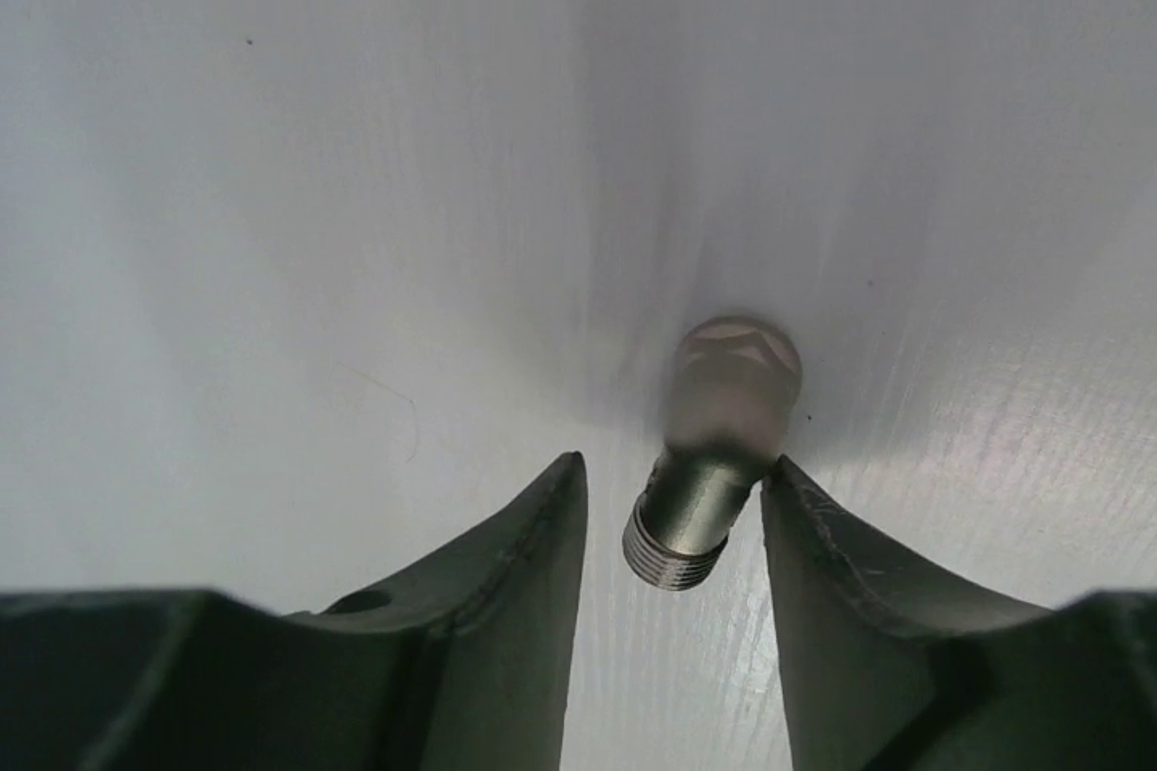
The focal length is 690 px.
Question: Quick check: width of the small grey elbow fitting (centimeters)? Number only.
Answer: 2.0

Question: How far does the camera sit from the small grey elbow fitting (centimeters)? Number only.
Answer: 12.6

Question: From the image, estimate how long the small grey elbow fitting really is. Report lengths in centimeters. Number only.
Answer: 5.5

